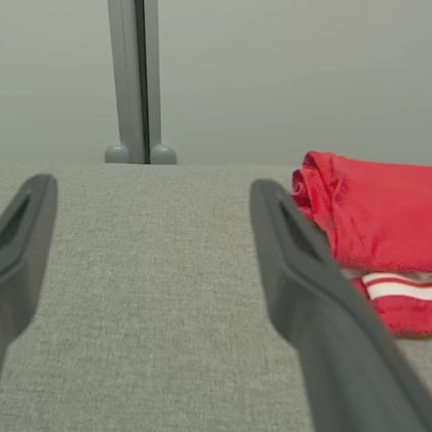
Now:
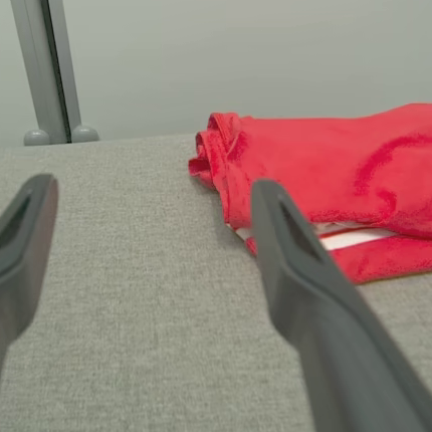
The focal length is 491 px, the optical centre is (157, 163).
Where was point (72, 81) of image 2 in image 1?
[158, 102]
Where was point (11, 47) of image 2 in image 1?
[105, 66]
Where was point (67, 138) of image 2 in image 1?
[147, 157]
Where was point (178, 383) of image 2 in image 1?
[288, 408]
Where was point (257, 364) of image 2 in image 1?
hidden
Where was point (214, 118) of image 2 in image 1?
[311, 156]
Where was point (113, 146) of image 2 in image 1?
[207, 172]
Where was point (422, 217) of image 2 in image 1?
out of view
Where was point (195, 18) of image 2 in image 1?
[284, 52]
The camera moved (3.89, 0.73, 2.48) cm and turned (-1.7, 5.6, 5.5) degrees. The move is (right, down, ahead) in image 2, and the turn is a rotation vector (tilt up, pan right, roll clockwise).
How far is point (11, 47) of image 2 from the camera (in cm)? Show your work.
In image 1: (105, 66)
Lens distortion: small
With the camera's turn undone = (105, 66) rotated by (1.7, -5.6, -5.5) degrees = (45, 57)
Parallax in x = 45 − 11 = 34 px
Pixels from centre = 45 − 157 = -112 px
Depth = (focal length × move right − pixels from centre × move ahead) / parallax = (491 × 3.89 − (-112) × 2.48) / 34 = (1909.99 − (-277.76)) / 34 = 2187.75 / 34 = 64.3 cm
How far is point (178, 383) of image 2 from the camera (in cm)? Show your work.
In image 1: (288, 408)
Lens distortion: small
With the camera's turn undone = (288, 408) rotated by (1.7, -5.6, -5.5) degrees = (258, 374)
Parallax in x = 258 − 178 = 80 px
Pixels from centre = 258 − 157 = 101 px
Depth = (focal length × move right − pixels from centre × move ahead) / parallax = (491 × 3.89 − 101 × 2.48) / 80 = (1909.99 − 250.48) / 80 = 1659.51 / 80 = 20.7 cm
